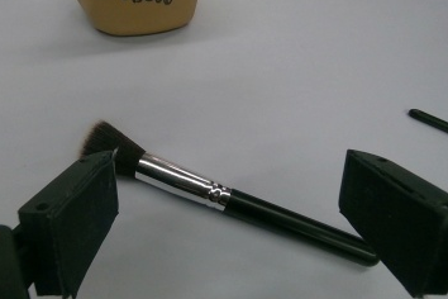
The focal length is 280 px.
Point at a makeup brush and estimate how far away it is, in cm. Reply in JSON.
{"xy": [139, 165], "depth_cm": 13.3}
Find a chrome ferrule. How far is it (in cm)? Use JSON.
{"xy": [167, 176], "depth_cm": 13.3}
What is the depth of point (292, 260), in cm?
12.5
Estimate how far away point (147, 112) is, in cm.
16.3
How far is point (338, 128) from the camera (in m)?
0.172
